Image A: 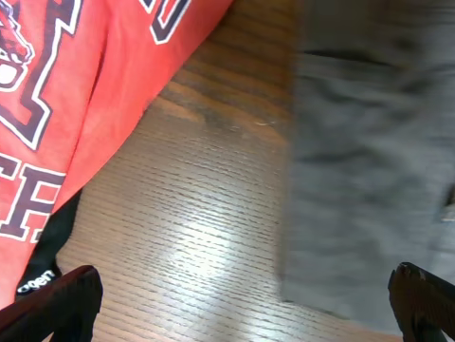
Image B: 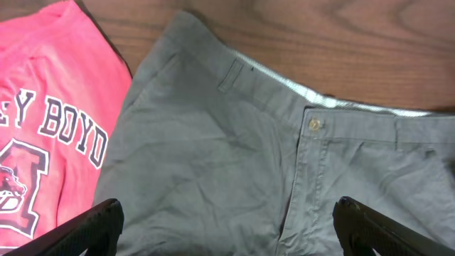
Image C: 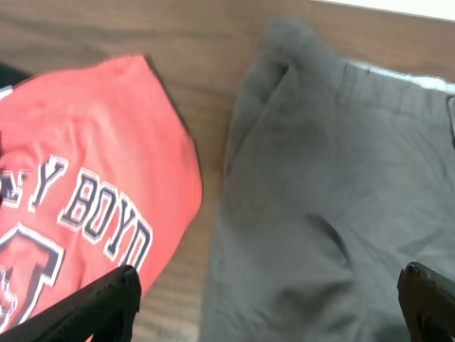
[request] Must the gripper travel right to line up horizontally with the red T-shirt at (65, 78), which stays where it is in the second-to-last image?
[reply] Nope.
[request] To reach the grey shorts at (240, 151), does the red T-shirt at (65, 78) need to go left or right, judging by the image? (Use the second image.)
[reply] Right.
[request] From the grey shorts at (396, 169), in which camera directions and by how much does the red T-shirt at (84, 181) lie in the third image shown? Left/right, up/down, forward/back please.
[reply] 28cm left, 1cm down, 4cm back.
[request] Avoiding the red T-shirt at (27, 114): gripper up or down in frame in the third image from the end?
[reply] Down.
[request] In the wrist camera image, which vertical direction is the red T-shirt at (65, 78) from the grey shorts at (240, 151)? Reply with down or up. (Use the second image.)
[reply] Up.
